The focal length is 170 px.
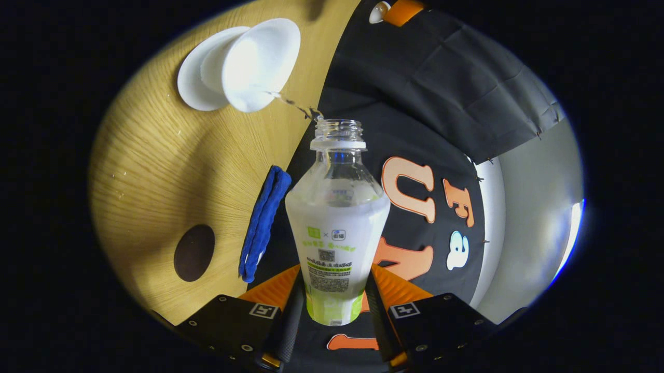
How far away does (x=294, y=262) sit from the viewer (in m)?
0.476

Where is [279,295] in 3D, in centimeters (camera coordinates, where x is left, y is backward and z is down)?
(3.3, -8.2, 7.4)

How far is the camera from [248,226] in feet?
1.294

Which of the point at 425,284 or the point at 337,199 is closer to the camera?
the point at 337,199

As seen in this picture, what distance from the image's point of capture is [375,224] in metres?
0.078

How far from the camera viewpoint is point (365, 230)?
76 millimetres

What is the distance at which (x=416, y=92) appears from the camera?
2.050 feet

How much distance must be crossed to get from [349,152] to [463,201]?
1.030 meters

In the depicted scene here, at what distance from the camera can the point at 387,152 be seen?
0.707 m

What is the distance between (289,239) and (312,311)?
1.342 feet

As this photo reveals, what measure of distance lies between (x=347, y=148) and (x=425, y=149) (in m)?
0.908

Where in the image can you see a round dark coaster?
(194,252)

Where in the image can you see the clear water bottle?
(336, 222)

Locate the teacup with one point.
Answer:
(257, 62)

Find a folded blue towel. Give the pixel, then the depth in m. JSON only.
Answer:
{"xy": [262, 222], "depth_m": 0.421}

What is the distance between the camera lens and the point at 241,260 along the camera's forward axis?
38.1cm

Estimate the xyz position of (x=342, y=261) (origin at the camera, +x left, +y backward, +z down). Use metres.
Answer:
(-0.005, -0.082, 0.043)

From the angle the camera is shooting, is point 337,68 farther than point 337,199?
Yes

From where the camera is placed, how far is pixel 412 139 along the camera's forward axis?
78.1cm

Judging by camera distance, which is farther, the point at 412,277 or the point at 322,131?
the point at 412,277

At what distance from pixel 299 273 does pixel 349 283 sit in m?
0.045
